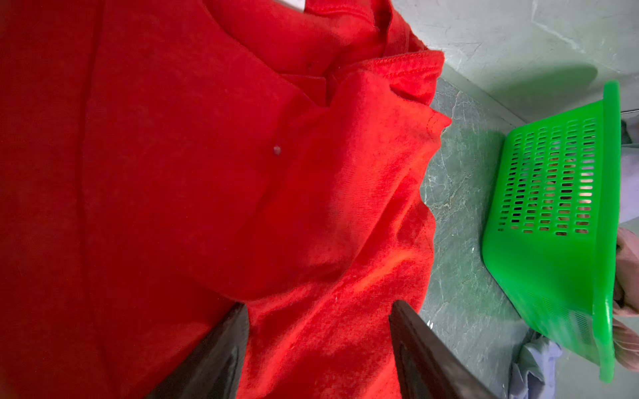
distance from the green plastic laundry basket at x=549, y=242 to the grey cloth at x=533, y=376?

That's roughly 30.3 centimeters.

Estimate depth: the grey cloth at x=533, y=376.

35.8 centimeters.

